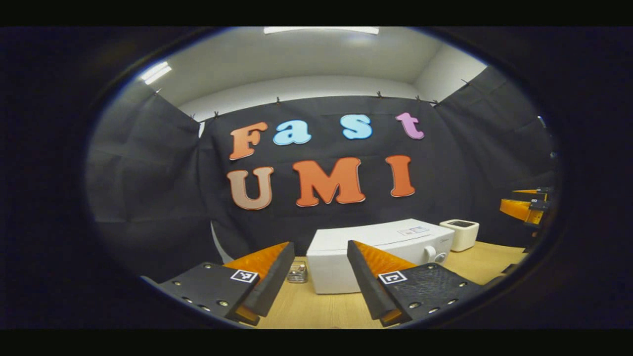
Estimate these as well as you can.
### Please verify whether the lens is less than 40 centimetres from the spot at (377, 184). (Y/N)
N

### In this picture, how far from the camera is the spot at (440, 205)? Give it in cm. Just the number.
63.7

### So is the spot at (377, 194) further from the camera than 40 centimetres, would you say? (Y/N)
Y

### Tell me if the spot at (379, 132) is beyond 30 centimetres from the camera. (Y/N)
Y

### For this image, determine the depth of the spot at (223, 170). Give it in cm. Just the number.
76.5

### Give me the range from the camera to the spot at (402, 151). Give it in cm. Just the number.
74.9

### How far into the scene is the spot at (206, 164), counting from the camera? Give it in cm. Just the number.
76.8

